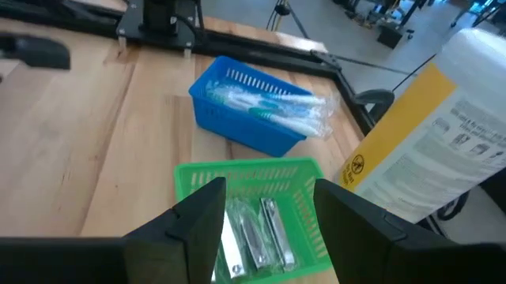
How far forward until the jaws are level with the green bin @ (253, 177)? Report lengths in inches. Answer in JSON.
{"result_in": 5.6}
